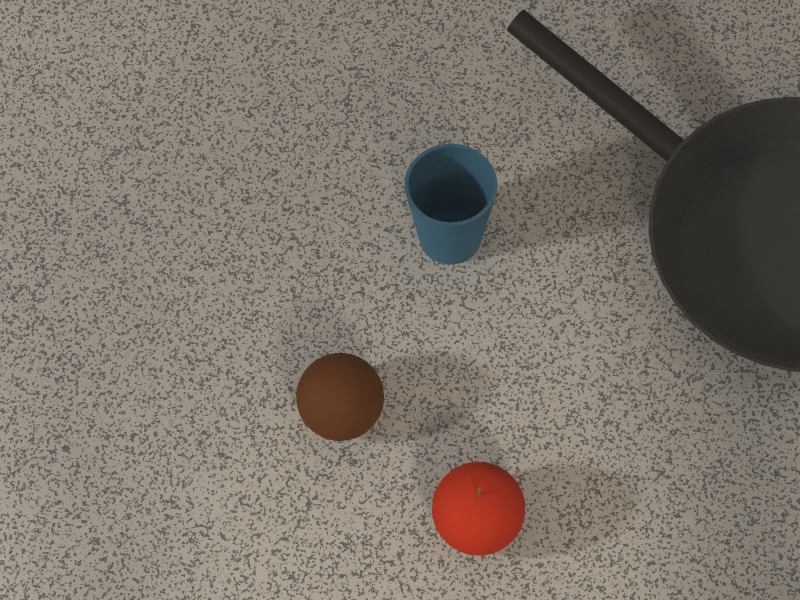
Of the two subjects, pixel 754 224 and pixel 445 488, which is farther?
pixel 754 224

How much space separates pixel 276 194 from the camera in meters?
1.776

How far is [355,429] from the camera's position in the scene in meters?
1.643

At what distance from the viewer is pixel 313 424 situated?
164.6 cm

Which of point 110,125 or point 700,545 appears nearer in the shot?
point 700,545

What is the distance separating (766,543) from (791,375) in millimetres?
139

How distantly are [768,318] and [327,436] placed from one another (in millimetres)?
360

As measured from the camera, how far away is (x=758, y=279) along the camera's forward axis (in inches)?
68.18

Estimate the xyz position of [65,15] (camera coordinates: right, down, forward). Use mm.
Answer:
(-282, -240, 1851)

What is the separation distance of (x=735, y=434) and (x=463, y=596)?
0.805 ft

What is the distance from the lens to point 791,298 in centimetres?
172.4

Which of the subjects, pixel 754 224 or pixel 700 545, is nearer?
pixel 700 545

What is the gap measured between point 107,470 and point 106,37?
38.7 cm

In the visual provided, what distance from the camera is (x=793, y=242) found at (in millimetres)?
1745

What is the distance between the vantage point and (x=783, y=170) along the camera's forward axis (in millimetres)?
1773

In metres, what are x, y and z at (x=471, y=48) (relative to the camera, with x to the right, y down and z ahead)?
(0.060, -0.210, 1.831)

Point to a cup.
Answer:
[450, 198]

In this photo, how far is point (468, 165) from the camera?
1.705 metres
